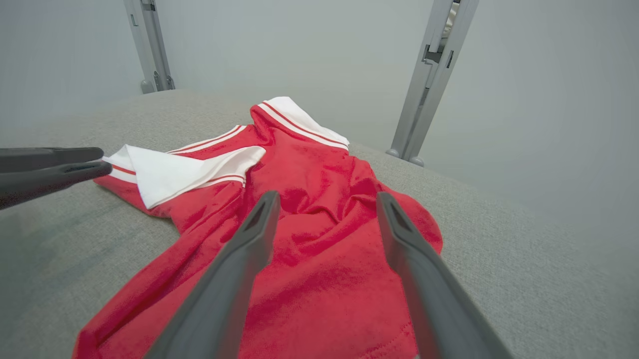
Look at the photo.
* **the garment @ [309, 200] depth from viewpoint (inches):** 9.4
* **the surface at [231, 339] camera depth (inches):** 2.4
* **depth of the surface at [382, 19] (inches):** 21.6
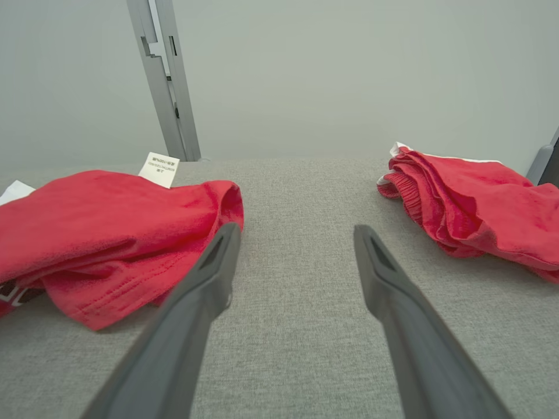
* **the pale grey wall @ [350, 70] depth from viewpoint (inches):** 24.2
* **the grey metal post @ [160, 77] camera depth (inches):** 23.7
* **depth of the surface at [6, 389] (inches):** 6.2
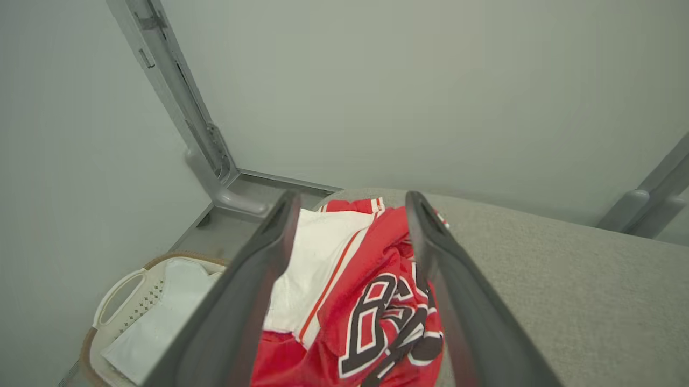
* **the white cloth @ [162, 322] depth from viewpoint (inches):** 20.1
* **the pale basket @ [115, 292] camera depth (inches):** 18.7
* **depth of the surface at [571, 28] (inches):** 13.8
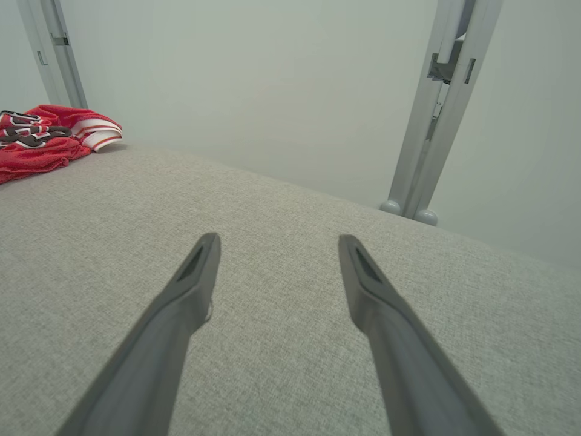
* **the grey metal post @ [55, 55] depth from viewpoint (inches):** 31.1
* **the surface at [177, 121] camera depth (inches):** 30.5
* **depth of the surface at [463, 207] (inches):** 21.9
